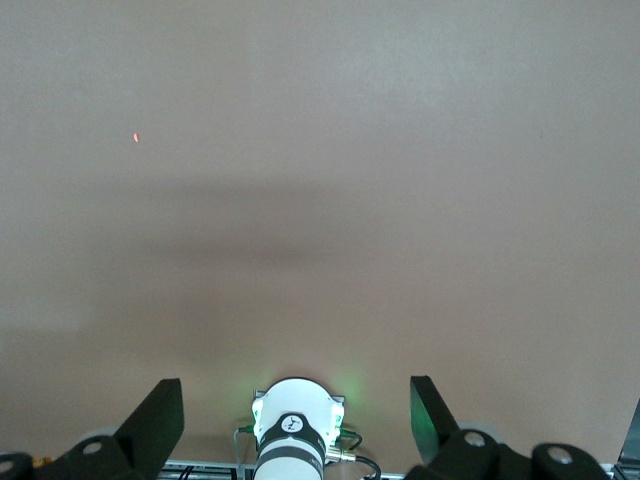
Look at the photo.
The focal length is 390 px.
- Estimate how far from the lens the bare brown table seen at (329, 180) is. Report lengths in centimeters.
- Approximately 66 centimeters.
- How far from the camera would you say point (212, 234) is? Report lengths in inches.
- Approximately 27 inches.
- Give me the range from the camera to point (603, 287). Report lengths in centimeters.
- Approximately 69 centimeters.
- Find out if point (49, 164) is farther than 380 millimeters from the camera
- Yes.
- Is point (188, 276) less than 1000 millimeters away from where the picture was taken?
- Yes.
